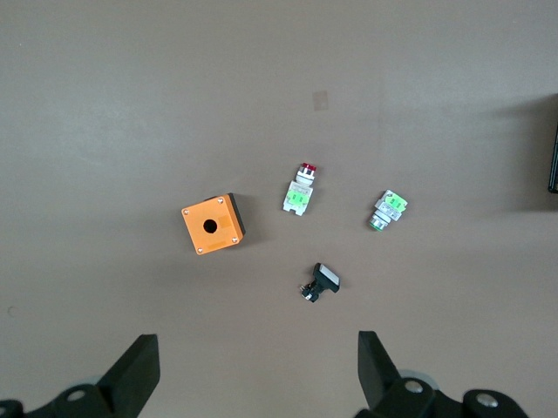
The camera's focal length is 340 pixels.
Q: aligned with the red button at (299, 190) within 4.9cm?
A) No
B) Yes
A: A) No
Q: how far ahead along the gripper direction is the red button at (299, 190)
A) 9.7cm
B) 24.1cm
C) 15.3cm
D) 38.1cm
A: D) 38.1cm
